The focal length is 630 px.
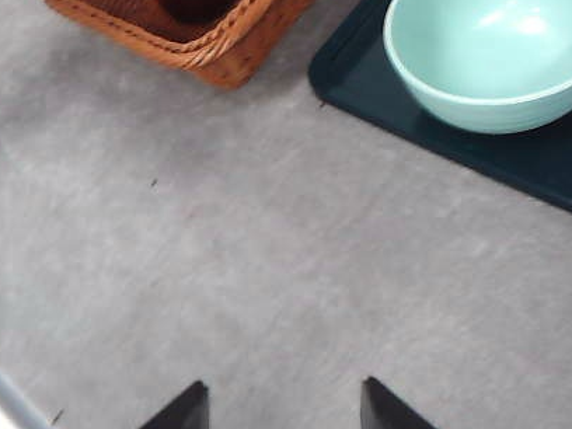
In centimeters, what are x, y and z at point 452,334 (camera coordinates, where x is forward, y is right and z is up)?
(31.1, 8.2, -5.9)

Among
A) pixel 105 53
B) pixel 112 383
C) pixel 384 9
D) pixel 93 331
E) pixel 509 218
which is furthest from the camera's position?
pixel 105 53

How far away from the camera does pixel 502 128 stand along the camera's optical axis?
1.060ft

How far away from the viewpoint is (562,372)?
0.939ft

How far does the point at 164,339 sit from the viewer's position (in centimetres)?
36.1

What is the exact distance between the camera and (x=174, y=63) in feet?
1.27

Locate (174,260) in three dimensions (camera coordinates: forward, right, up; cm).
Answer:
(38.8, -6.9, -2.8)

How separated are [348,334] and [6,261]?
249 millimetres

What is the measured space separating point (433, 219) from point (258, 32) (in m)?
0.17

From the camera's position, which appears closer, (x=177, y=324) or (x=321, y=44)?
(x=177, y=324)

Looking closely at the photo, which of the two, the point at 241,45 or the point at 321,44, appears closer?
the point at 241,45

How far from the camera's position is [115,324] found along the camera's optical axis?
377 millimetres

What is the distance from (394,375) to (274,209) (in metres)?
0.13

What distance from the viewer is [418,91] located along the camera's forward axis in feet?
1.06

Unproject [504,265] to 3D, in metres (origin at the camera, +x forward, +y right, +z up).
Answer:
(0.321, 0.111, -0.026)

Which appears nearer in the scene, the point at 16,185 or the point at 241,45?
the point at 241,45

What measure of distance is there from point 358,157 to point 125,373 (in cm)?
18.7

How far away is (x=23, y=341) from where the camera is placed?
1.287 feet

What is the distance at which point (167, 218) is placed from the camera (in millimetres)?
406

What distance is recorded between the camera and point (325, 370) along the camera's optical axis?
0.32m

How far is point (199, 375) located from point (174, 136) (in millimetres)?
177

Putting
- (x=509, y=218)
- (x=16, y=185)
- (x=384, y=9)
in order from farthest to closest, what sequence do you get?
(x=16, y=185), (x=384, y=9), (x=509, y=218)

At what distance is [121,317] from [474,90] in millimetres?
250
